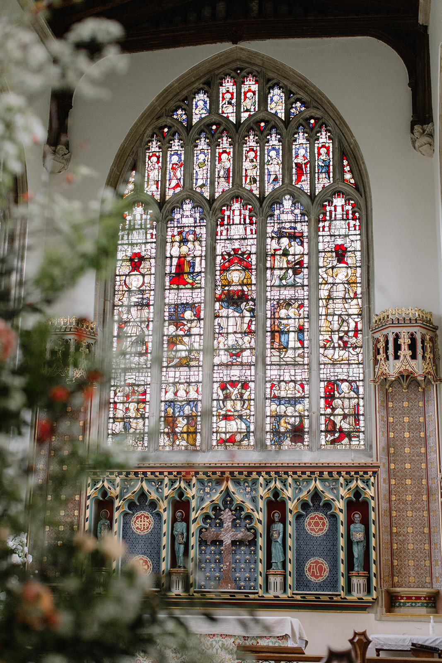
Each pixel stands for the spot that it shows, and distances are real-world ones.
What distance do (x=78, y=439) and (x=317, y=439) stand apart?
330 inches

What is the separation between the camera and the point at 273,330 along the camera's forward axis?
10.2 meters

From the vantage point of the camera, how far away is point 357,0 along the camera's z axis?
10461 millimetres

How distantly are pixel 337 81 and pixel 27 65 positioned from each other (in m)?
9.80

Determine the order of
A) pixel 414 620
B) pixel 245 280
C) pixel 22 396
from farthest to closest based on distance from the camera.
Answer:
pixel 245 280, pixel 414 620, pixel 22 396

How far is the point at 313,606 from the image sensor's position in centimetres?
862

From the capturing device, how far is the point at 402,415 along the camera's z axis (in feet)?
30.3

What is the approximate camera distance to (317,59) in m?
10.8

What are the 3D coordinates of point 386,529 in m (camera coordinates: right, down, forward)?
(1.83, 2.19, 8.87)

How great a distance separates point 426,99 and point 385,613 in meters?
6.10

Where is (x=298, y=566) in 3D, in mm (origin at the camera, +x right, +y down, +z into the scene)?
(857, 2596, 8859)

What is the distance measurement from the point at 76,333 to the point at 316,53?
4956 millimetres

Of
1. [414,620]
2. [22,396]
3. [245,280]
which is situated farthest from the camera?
[245,280]

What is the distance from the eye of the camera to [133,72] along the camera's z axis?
1119cm

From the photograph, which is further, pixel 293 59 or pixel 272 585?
pixel 293 59

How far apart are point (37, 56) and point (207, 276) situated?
9218 millimetres

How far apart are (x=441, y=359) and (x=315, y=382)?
153cm

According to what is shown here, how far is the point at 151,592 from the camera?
118 cm

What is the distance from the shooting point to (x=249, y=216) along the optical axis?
10.7m

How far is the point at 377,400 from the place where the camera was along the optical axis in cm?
934

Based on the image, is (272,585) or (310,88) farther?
(310,88)

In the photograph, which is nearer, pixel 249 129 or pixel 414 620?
pixel 414 620

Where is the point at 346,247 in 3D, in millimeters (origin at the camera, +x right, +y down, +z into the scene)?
(1621, -1083, 10344)
